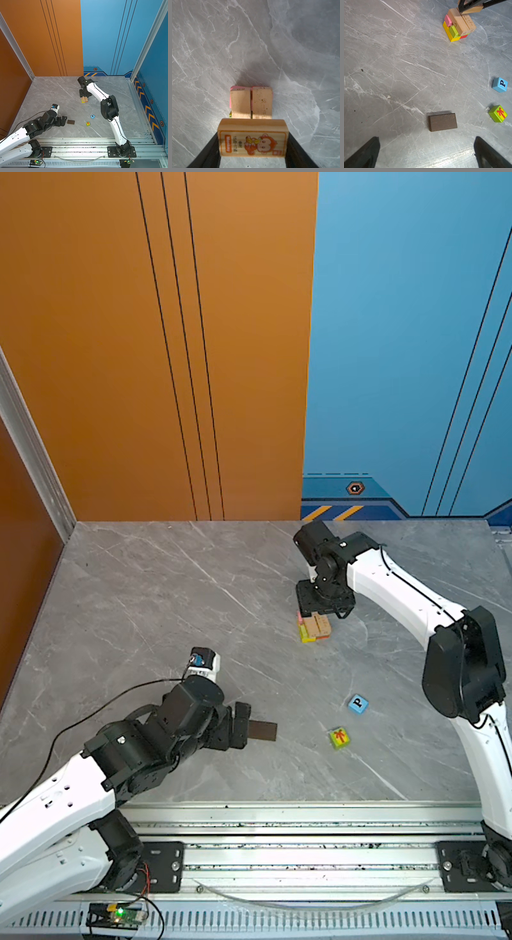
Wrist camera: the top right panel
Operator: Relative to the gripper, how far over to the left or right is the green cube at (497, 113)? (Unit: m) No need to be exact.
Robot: Roughly 0.17 metres to the right for the green cube at (497, 113).
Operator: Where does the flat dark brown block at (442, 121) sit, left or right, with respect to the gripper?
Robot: The answer is right.
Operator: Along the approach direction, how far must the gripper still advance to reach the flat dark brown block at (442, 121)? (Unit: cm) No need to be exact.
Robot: It's 9 centimetres.
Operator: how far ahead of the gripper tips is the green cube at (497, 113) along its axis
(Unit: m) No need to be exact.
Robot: 0.12 metres or so.
